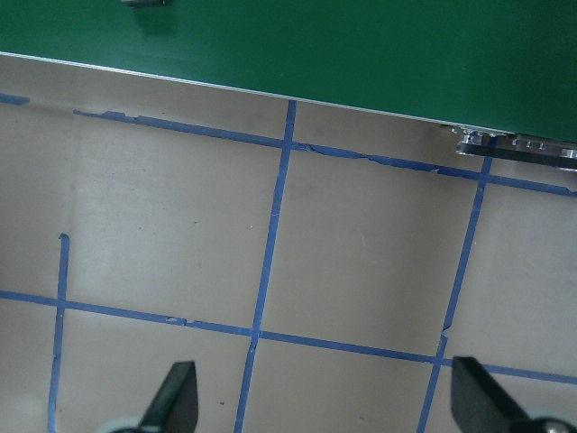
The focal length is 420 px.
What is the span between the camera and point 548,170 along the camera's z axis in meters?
0.500

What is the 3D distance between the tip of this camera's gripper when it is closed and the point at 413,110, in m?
0.321

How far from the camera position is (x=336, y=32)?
0.404 metres

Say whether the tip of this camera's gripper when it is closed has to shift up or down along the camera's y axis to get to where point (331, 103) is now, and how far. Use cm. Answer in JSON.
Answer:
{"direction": "up", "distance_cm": 16.9}

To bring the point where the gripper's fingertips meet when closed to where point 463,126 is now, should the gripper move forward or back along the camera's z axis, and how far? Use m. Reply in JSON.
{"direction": "forward", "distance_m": 0.260}

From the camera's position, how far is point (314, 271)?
52.2 cm

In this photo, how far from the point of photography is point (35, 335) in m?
0.536

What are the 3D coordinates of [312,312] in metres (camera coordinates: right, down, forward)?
(0.028, 0.122, 0.532)

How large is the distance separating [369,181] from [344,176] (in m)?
0.030

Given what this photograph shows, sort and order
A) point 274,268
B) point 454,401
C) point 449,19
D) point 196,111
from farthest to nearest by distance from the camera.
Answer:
point 274,268 > point 196,111 > point 449,19 > point 454,401

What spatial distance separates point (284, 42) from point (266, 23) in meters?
0.025

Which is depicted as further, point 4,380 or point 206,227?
point 4,380

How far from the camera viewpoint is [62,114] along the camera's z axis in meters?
0.486

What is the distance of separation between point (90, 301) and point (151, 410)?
47.1 cm

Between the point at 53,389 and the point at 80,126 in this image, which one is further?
the point at 53,389

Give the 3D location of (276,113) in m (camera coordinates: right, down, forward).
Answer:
(-0.016, -0.120, 0.487)

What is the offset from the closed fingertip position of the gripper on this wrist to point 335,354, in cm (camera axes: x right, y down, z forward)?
(4.7, 12.1, 38.2)

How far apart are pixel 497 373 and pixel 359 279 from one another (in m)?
0.226

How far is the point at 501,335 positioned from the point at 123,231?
19.51 inches

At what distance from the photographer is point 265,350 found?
541 millimetres

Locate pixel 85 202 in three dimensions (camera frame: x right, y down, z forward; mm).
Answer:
(-247, -17, 505)

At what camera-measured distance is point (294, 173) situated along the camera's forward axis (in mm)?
500

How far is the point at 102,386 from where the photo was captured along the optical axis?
0.549m

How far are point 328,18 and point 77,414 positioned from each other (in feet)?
1.892

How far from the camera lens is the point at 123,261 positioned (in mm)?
518

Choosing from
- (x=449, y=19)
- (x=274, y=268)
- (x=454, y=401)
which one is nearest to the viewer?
(x=454, y=401)

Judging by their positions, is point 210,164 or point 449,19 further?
point 210,164
